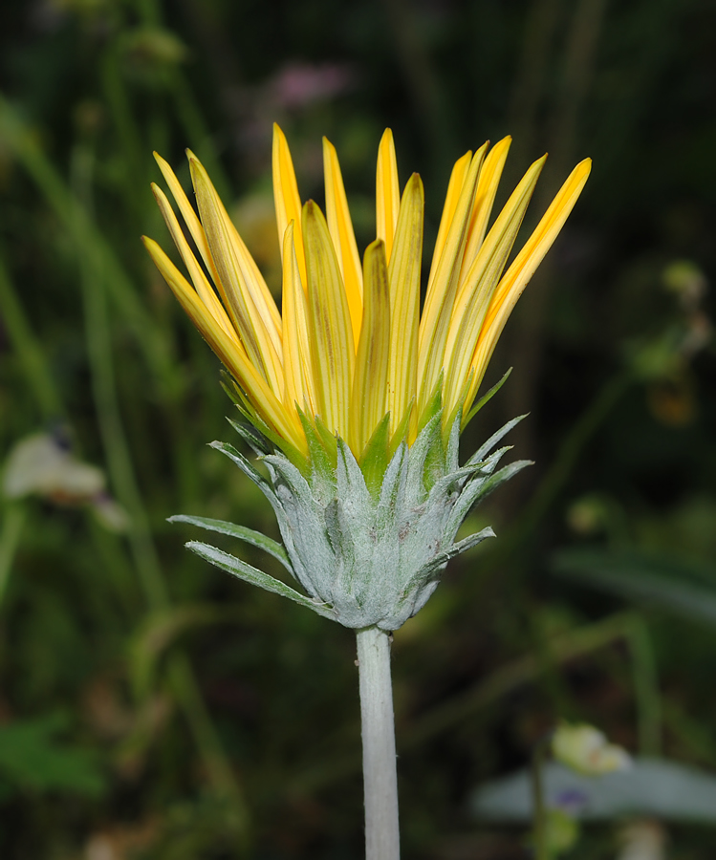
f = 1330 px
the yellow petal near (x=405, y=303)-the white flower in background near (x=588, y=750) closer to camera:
yellow petal
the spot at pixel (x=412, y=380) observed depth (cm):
14.0
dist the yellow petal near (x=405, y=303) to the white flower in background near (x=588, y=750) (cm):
8.4
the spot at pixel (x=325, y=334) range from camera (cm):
13.7
